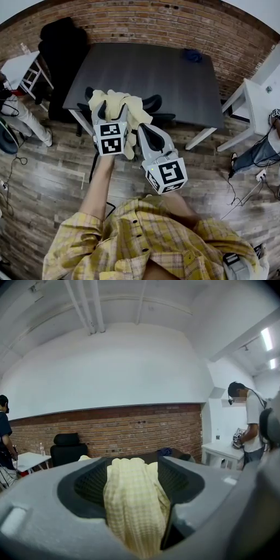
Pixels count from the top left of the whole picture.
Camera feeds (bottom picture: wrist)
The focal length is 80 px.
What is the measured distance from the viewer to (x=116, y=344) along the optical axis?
0.958 m

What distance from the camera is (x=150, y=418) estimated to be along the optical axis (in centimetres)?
116.1

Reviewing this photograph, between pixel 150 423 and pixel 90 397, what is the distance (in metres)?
0.868

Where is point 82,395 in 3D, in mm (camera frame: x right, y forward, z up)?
(-729, 884, 318)

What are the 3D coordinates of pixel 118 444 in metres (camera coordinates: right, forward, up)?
(-0.286, 1.081, -0.335)

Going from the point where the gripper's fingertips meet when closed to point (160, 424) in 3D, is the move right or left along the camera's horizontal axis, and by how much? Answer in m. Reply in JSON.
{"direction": "right", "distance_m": 0.297}

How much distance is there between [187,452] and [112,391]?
59.76 inches

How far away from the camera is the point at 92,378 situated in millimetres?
905

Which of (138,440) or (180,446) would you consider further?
(180,446)

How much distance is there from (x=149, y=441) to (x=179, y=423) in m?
0.558

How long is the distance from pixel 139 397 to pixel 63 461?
52.08 inches

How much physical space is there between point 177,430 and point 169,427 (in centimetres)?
16.1

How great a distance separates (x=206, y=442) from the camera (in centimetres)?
124.0

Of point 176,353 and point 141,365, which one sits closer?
point 141,365

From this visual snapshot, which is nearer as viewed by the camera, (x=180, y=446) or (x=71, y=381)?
(x=71, y=381)

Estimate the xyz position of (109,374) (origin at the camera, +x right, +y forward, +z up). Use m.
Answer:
(-0.388, 0.944, 0.595)

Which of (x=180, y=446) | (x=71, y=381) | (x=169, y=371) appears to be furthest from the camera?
(x=180, y=446)

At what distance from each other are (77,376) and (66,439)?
873 millimetres

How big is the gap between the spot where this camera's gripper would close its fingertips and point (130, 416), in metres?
1.014

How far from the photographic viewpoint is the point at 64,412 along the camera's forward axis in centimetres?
93.1

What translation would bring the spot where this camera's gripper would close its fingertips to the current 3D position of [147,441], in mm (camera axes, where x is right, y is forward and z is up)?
(113, 1038, -263)

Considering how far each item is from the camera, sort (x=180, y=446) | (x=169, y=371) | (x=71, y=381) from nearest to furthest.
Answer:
1. (x=71, y=381)
2. (x=169, y=371)
3. (x=180, y=446)

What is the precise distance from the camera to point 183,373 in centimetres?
113.0

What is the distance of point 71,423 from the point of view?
0.965m

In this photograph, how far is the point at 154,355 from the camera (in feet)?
3.454

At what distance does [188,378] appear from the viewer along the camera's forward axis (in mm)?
1145

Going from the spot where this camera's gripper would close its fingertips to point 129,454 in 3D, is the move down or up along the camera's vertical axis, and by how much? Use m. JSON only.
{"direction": "down", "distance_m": 0.437}
